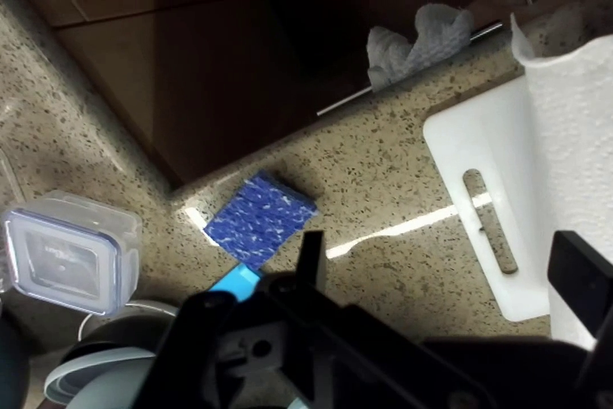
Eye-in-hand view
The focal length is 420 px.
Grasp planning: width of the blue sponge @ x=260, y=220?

My estimate is 6.8 cm.

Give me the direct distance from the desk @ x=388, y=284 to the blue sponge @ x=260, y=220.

I'd say 15.3 cm.

